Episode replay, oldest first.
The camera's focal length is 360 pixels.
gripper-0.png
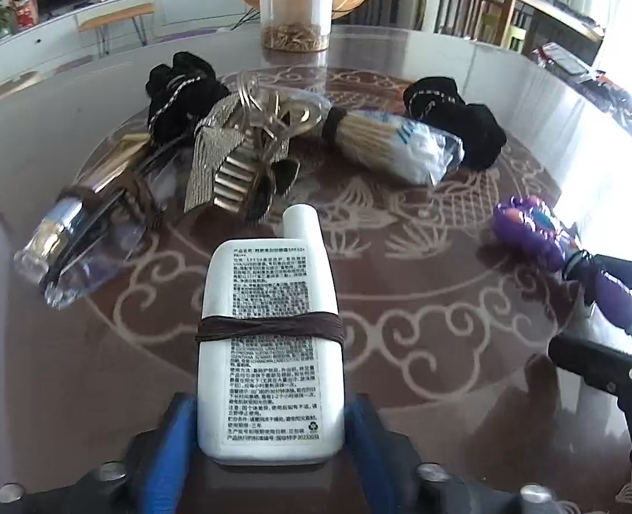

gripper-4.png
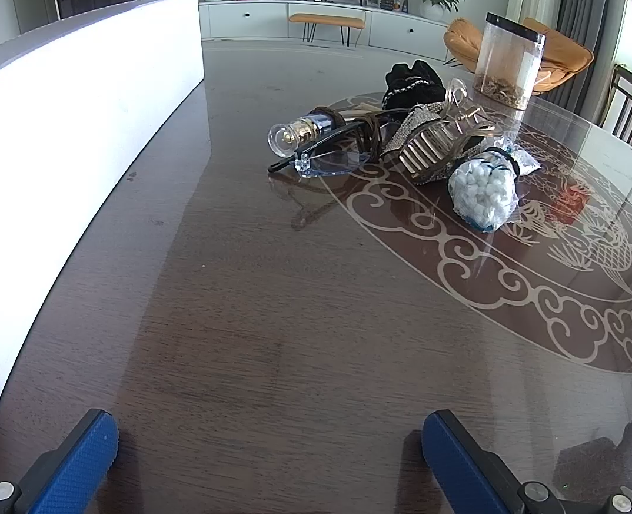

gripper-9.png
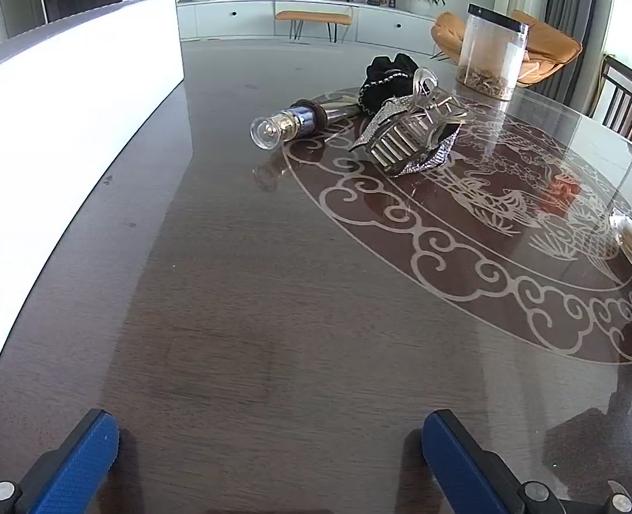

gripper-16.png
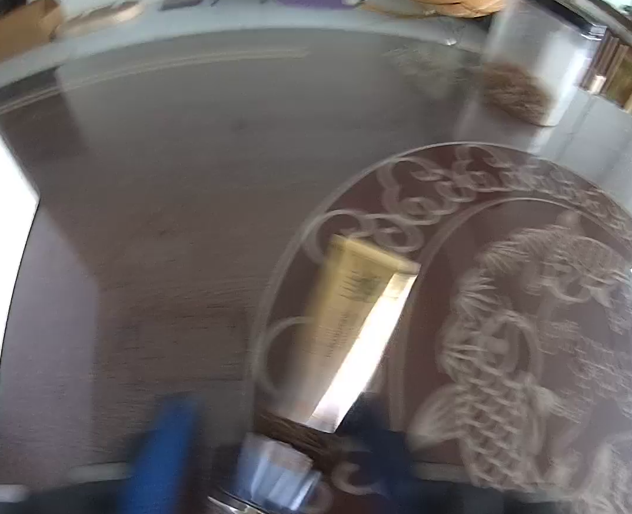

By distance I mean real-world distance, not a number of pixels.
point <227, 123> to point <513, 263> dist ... 17.9 centimetres
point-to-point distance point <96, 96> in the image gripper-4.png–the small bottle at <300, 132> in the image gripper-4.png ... 12.5 centimetres
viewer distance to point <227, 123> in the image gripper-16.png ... 20.7 centimetres
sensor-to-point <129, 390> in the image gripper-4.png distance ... 11.5 centimetres
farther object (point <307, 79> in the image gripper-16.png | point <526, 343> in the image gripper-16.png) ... Point <307, 79> in the image gripper-16.png
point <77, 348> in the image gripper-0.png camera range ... 13.1 centimetres
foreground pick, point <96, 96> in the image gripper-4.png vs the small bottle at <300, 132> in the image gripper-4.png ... Point <96, 96> in the image gripper-4.png
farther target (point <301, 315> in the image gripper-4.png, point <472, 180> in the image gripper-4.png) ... Point <472, 180> in the image gripper-4.png
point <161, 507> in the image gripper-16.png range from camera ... 6.3 centimetres
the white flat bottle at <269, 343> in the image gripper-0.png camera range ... 11.2 centimetres
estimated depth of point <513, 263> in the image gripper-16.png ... 16.9 centimetres
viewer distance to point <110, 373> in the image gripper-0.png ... 12.6 centimetres
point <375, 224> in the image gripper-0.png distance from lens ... 19.5 centimetres
